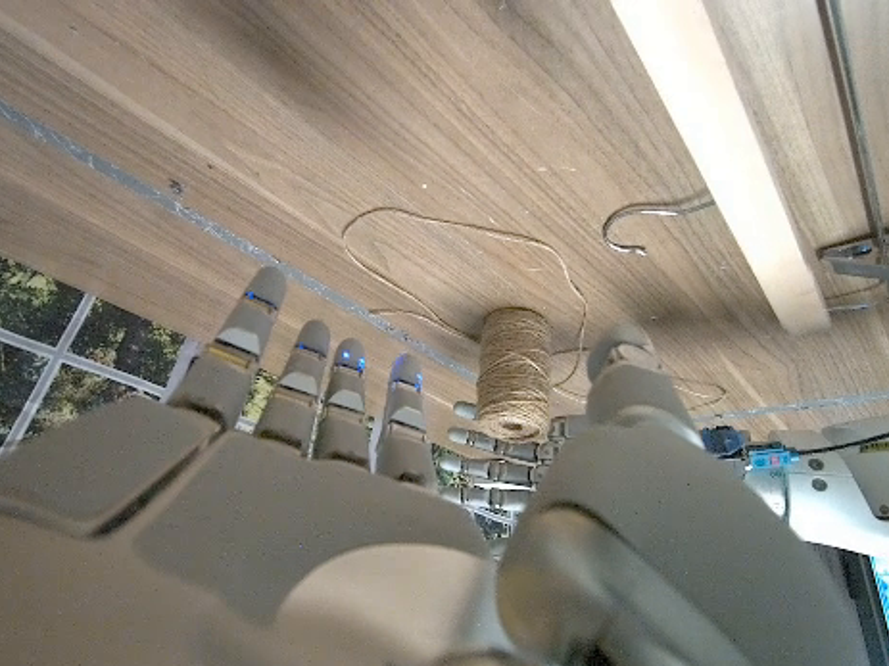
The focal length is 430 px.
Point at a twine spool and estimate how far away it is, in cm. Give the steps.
Pixel: (513, 382)
Opposite edges: (480, 374), (548, 374)
Apparent span = 548 - 480 = 68 px
True span ≈ 6.0 cm
Distance from the camera = focal length * true span / apparent span = 430 * 6.0 / 68 = 37.9 cm
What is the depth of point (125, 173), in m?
0.34
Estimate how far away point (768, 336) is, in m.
0.39
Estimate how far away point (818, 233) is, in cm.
28.8
